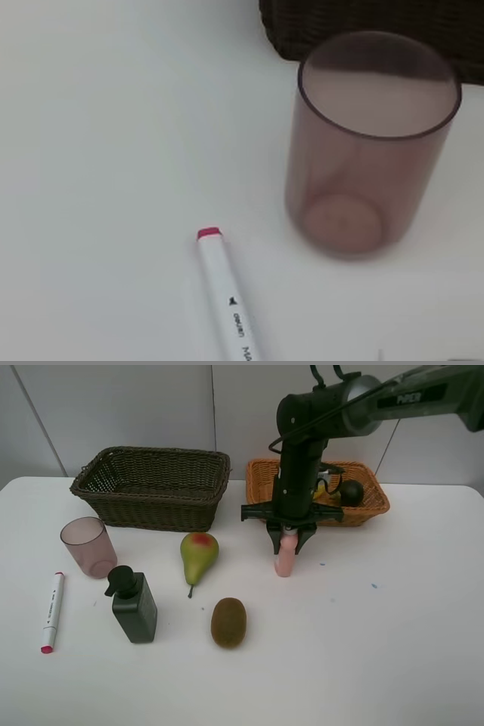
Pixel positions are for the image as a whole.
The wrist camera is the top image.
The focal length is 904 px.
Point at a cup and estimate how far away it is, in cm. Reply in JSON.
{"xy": [371, 140], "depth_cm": 33.9}
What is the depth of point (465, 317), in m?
0.386
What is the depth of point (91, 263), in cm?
40.8
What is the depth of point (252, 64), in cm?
49.0
